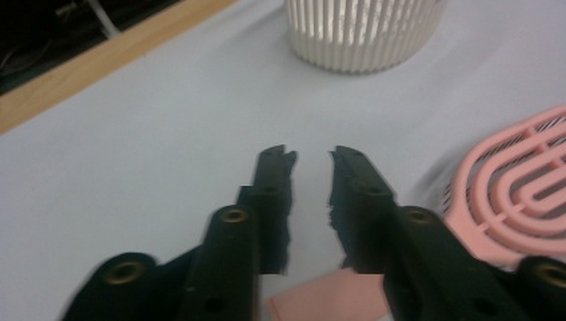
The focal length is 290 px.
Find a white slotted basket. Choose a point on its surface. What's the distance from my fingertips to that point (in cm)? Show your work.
Where the fingertips would meet: pixel (307, 180), depth ≈ 11.4 cm
White slotted basket: pixel (354, 36), depth ≈ 21.1 cm
Forward = object depth − fingertip depth = 21.1 − 11.4 = 9.7 cm
Right of the fingertips ≈ 4.2 cm
Down from the fingertips ≈ -9.8 cm
Distance = √(forward² + right² + down²) = √(9.7² + 4.2² + (-9.8)²) = 14.4 cm
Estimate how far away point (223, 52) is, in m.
0.278
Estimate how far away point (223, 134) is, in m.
0.222
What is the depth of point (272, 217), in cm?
7.7
